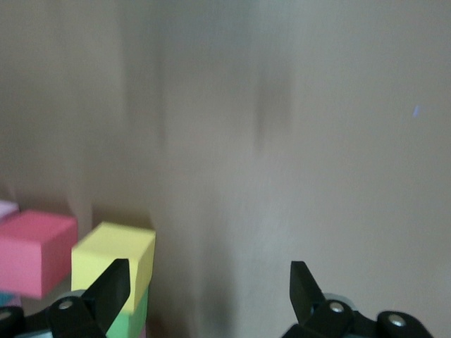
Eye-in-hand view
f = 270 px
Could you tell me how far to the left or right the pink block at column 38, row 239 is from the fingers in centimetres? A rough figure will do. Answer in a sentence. Measured left/right from the fingertips, the pink block at column 38, row 239 sits 17 centimeters left.
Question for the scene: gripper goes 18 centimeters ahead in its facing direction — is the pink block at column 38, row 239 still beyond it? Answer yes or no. no
